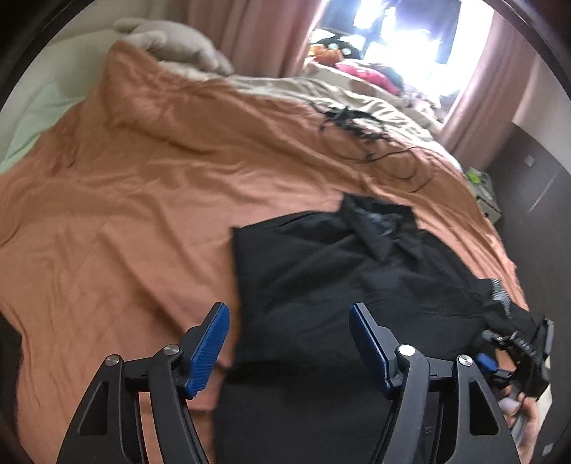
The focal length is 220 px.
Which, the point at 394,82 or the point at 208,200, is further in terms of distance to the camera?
the point at 394,82

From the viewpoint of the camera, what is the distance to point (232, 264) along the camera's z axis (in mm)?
278

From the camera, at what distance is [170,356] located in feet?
0.212

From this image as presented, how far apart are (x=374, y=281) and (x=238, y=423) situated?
24.7 centimetres

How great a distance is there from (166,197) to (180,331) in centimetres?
21.9

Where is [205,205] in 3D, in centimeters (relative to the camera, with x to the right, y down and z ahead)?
(-12.6, -6.8, 33.0)

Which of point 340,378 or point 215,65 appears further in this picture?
point 215,65

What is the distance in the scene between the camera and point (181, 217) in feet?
0.983

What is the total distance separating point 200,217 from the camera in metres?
0.310

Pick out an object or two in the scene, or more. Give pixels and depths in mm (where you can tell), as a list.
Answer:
- dark cabinet [535, 171]
- grey pillow [178, 43]
- bright window [399, 39]
- large black garment [339, 285]: 278 mm
- orange bedcover [125, 196]: 291 mm

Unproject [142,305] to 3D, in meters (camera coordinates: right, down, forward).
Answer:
(-0.161, 0.065, 0.205)

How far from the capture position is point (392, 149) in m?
0.538

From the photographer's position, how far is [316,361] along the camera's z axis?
0.203 m

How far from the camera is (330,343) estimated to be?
22.2 cm

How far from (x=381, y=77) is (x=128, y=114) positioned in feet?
4.889

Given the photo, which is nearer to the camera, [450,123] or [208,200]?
[208,200]

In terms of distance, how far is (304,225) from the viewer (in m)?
0.328

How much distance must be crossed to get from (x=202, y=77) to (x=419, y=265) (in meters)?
0.756
